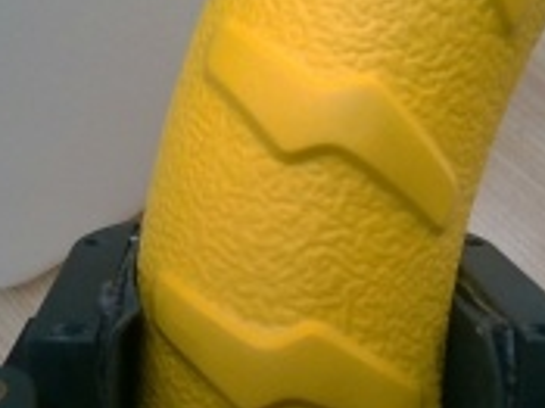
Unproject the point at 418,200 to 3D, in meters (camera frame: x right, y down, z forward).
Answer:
(0.014, 0.000, 0.067)

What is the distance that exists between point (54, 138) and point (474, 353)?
0.486 feet

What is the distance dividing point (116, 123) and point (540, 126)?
0.444 ft

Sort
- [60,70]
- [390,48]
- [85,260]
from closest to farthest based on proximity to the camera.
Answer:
[390,48] → [85,260] → [60,70]

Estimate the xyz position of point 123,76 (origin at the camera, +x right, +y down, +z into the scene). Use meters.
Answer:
(-0.042, -0.036, 0.188)

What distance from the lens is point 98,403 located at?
2.75 inches

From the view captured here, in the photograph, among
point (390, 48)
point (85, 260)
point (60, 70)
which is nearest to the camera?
point (390, 48)

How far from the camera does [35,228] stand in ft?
0.719

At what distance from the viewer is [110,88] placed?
0.189 meters

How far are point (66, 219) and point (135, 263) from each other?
14.6 cm

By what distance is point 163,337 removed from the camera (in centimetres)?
7.4

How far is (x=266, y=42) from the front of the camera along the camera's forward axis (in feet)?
0.215

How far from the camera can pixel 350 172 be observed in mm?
65

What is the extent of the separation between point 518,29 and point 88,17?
0.127m

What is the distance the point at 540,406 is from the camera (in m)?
0.073

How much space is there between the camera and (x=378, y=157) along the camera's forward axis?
6.5 cm

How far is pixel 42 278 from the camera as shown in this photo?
9.76 inches

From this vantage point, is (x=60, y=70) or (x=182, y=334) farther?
(x=60, y=70)

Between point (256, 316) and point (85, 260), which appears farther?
point (85, 260)

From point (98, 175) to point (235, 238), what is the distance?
155 mm

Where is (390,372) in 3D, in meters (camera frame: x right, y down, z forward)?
(0.012, 0.018, 0.071)
